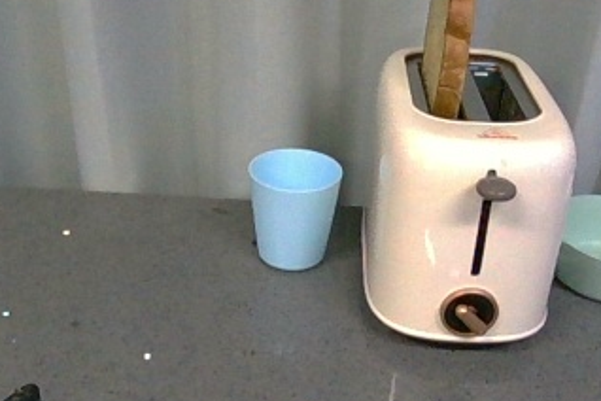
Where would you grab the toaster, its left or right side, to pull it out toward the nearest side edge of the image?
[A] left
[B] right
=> [B] right
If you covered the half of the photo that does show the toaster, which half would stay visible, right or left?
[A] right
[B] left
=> [B] left
